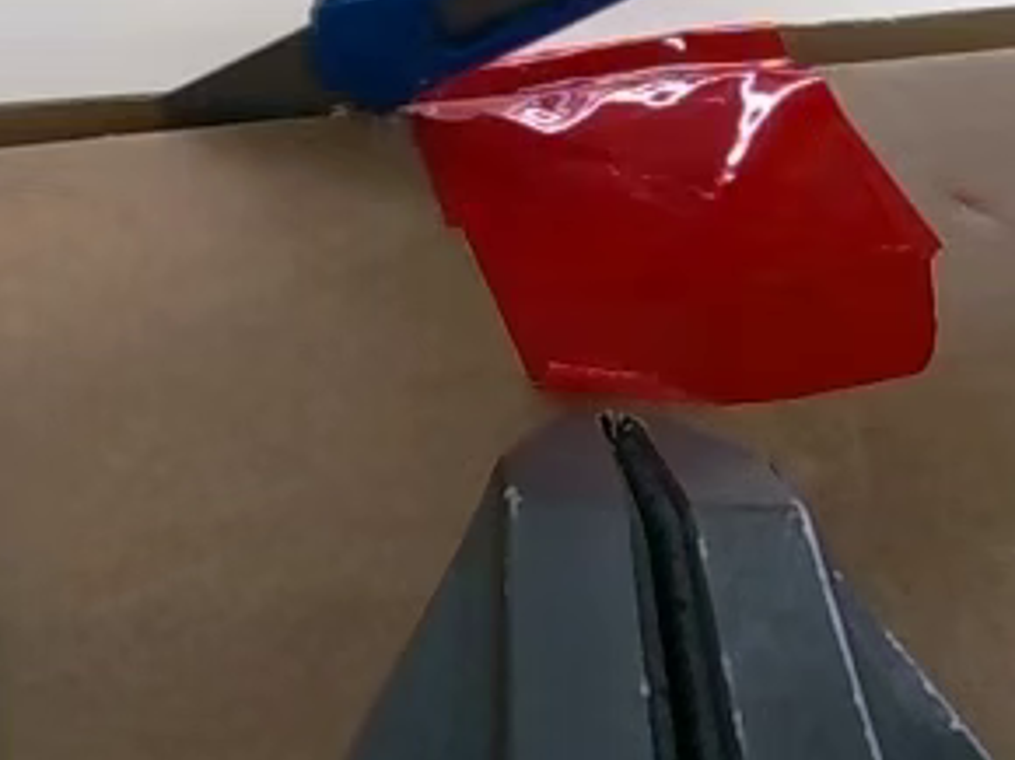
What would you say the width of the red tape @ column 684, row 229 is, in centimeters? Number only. 4.2
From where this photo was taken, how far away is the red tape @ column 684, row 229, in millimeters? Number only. 126
